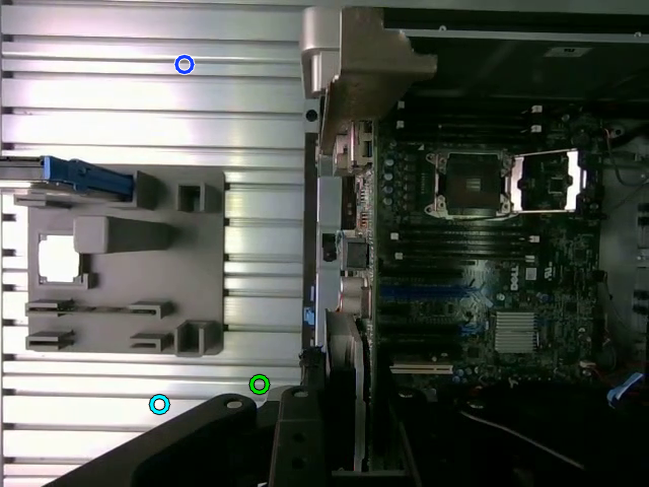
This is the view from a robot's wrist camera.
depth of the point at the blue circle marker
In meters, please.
That's 0.443 meters.
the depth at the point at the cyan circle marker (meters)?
The point at the cyan circle marker sits about 0.457 meters away.
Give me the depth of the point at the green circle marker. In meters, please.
The depth is 0.455 meters.
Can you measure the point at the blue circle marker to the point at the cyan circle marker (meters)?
0.387 meters
